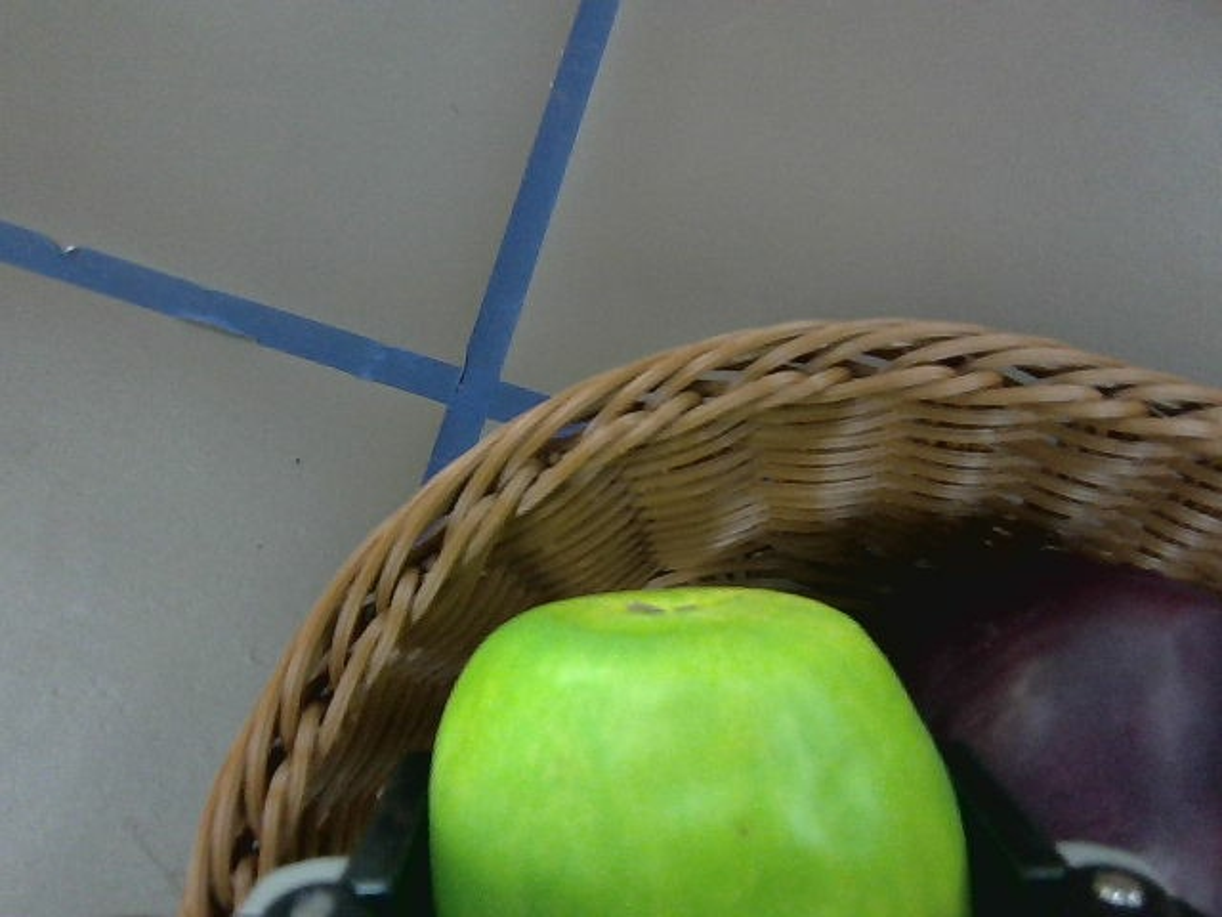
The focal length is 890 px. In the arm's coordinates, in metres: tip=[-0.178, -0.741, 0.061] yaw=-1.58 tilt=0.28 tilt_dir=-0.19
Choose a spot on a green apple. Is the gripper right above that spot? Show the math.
Green apple: at (697, 765)
Spot straight below the gripper: (680, 778)
Offset right in the picture ≈ 0.001 m
Offset up in the picture ≈ 0.007 m
Picture right, in the arm's axes = (cos(yaw), sin(yaw)) = (cos(-1.58), sin(-1.58)) = (-0.009, -1.000)
Picture up, in the arm's axes = (-sin(yaw), cos(yaw)) = (1.000, -0.009)
Move = offset right × picture right + offset up × picture up = 0.001 × (-0.009, -1.000) + 0.007 × (1.000, -0.009) = (0.007, -0.001) m
Goal = tip + move = (-0.178, -0.741) + (0.007, -0.001) = (-0.171, -0.742) m
Distance to move = √(0.007² + (-0.001)²) = 0.007 m
Lined up (within 0.02 m)? 0.007 < 0.02, so yes
